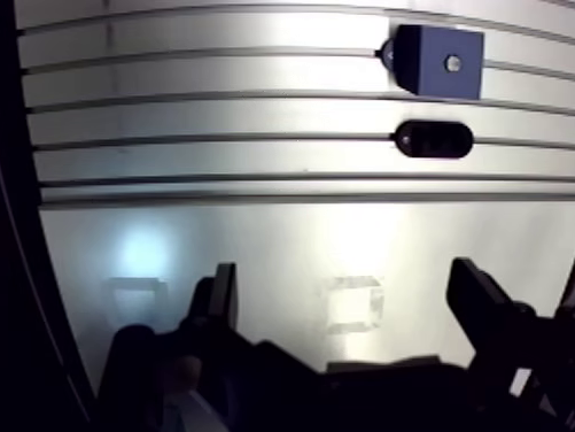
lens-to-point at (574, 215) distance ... 56.9 cm
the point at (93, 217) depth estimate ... 52.0 cm
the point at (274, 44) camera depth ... 46.2 cm
